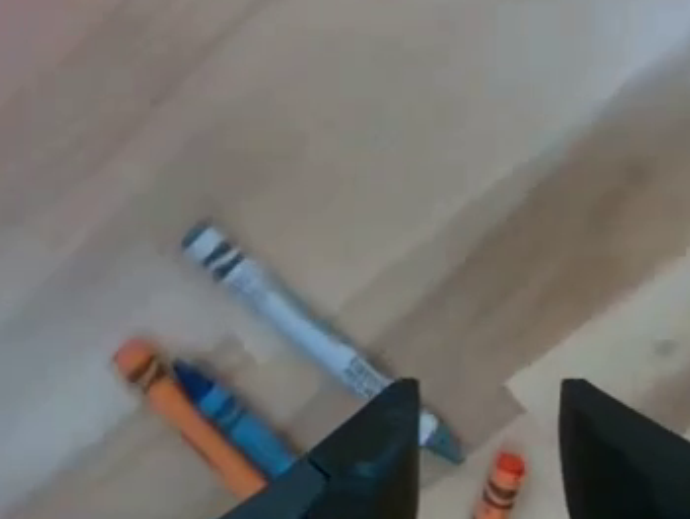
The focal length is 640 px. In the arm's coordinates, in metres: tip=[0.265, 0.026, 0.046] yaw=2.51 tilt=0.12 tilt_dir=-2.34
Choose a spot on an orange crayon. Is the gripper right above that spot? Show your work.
Orange crayon: pixel (497, 502)
Going straight down, the gripper lands at: (473, 323)
Error right in the picture ≈ 0.008 m
Error up in the picture ≈ -0.053 m
Picture right, in the arm's axes = (cos(yaw), sin(yaw)) = (cos(2.51), sin(2.51)) = (-0.807, 0.590)
Picture up, in the arm's axes = (-sin(yaw), cos(yaw)) = (-0.590, -0.807)
Move = error right × picture right + error up × picture up = 0.008 × (-0.807, 0.590) + (-0.053) × (-0.590, -0.807) = (0.025, 0.047) m
New position = tip + move = (0.265, 0.026) + (0.025, 0.047) = (0.290, 0.073) m
Length of the move = √(0.025² + 0.047²) = 0.053 m
Lined up (within 0.02 m)? 0.053 ≥ 0.02, so no
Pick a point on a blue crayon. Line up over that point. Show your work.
Blue crayon: pixel (233, 421)
Going straight down, the gripper lands at: (473, 323)
Error right in the picture ≈ -0.064 m
Error up in the picture ≈ -0.026 m
Picture right, in the arm's axes = (cos(yaw), sin(yaw)) = (cos(2.51), sin(2.51)) = (-0.807, 0.590)
Picture up, in the arm's axes = (-sin(yaw), cos(yaw)) = (-0.590, -0.807)
Move = error right × picture right + error up × picture up = -0.064 × (-0.807, 0.590) + (-0.026) × (-0.590, -0.807) = (0.067, -0.017) m
New position = tip + move = (0.265, 0.026) + (0.067, -0.017) = (0.332, 0.009) m
Length of the move = √(0.067² + (-0.017)²) = 0.069 m
Lined up before moving (within 0.02 m)? 0.069 ≥ 0.02, so no
